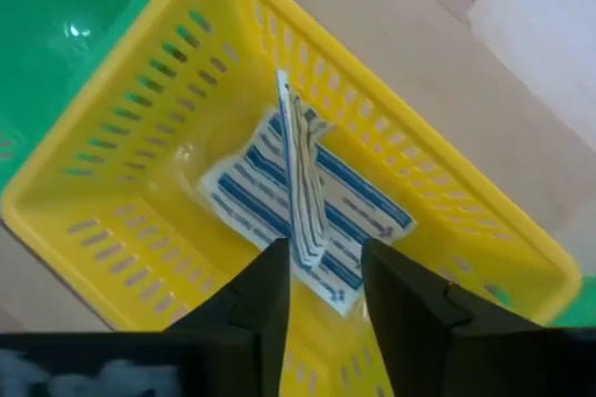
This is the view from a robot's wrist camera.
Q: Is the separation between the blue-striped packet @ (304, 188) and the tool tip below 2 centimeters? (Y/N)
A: N
